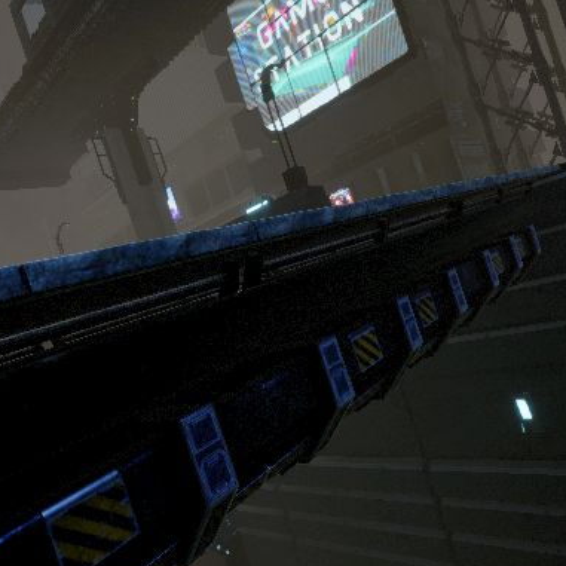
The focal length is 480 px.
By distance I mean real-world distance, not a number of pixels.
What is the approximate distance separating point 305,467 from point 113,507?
44.6ft

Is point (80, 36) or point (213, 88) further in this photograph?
point (213, 88)

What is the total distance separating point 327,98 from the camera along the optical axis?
921 inches

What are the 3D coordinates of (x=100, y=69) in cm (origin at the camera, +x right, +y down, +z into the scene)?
(-820, -968, 2145)

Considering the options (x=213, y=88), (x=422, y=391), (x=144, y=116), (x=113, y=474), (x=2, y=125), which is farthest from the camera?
(x=144, y=116)

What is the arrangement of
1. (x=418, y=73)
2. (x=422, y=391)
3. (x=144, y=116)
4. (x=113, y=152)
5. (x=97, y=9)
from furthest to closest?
(x=144, y=116), (x=113, y=152), (x=418, y=73), (x=97, y=9), (x=422, y=391)

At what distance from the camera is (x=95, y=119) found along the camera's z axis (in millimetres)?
24725

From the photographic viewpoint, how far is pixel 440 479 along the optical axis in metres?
12.0

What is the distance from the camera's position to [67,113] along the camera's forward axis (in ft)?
80.9

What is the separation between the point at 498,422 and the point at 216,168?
29769 millimetres

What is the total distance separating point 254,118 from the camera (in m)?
27.0

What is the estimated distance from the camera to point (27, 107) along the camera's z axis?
77.1ft

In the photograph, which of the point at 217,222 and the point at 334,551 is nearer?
the point at 334,551

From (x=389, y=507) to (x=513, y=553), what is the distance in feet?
10.6

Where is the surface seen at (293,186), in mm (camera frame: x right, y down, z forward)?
(383, -3347, 16270)

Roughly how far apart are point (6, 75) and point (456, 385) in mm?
62020

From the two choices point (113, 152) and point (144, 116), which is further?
point (144, 116)

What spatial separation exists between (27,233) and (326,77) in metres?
47.2

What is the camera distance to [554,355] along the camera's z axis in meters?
9.60

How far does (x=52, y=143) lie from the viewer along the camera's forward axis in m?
27.6

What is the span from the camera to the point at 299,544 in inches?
638

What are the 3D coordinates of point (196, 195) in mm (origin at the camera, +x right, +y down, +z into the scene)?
(-6943, -7195, 38718)

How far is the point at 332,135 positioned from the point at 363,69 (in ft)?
11.6
